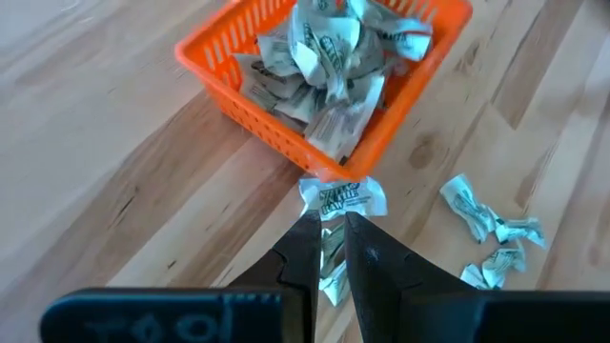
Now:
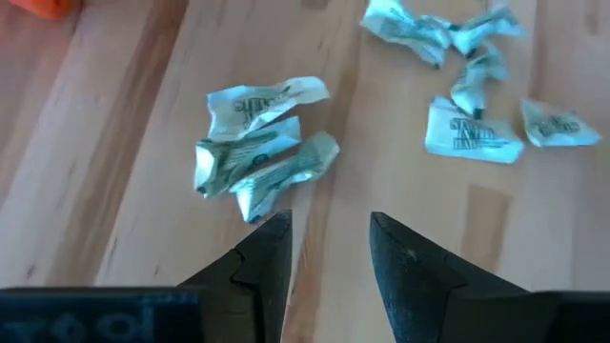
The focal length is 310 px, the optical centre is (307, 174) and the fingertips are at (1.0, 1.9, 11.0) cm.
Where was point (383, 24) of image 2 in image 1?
[455, 198]
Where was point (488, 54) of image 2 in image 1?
[517, 250]
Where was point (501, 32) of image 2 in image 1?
[530, 239]
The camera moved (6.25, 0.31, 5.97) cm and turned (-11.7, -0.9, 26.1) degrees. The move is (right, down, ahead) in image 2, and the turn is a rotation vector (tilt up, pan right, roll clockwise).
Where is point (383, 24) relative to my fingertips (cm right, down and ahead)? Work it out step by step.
Match in image 1: (455, 198)
Lens distortion: small
With the camera's turn undone = (455, 198) rotated by (11.7, 0.9, -26.1) degrees = (446, 65)
Disparity in x = 446 - 383 = 63 px
Pixels from centre = 446 - 307 = 139 px
Depth = (focal length · move right - pixels from centre · move ahead) / disparity = (310 · 6.25 - 139 · 5.97) / 63 = (1937.5 - 829.83) / 63 = 1107.67 / 63 = 17.6 cm
Right of the camera = (x - centre x) · depth / focal length = (383 - 307) · 17.6 / 310 = 4.3 cm
Down from the camera = (y - centre y) · depth / focal length = (24 - 174) · 17.6 / 310 = -8.5 cm
From the fingertips = (right, down, depth) - fingertips = (4.3, -8.5, 17.6) - (1.0, 1.9, 11.0) = (3.3, -10.4, 6.6) cm
Is that point where the fingertips would close? no
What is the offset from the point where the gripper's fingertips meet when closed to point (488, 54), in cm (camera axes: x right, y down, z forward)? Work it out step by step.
Match in image 1: (517, 250)
Lens distortion: small
With the camera's turn undone = (517, 250) rotated by (11.7, 0.9, -26.1) degrees = (523, 86)
Disparity in x = 523 - 488 = 35 px
Pixels from centre = 523 - 307 = 216 px
Depth = (focal length · move right - pixels from centre · move ahead) / disparity = (310 · 6.25 - 216 · 5.97) / 35 = (1937.5 - 1289.52) / 35 = 647.98 / 35 = 18.5 cm
Right of the camera ≈ 10.9 cm
Down from the camera ≈ -7.3 cm
From the fingertips = (right, down, depth) - fingertips = (10.9, -7.3, 18.5) - (1.0, 1.9, 11.0) = (9.9, -9.2, 7.5) cm
Is that point where the fingertips would close? no
